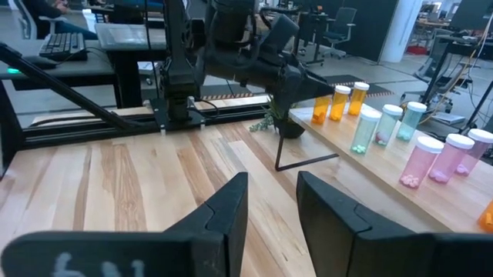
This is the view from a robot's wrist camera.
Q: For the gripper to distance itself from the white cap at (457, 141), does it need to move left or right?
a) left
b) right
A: a) left
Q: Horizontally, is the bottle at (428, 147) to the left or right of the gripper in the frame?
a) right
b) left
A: a) right
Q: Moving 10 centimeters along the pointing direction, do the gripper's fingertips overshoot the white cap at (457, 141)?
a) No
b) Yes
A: a) No
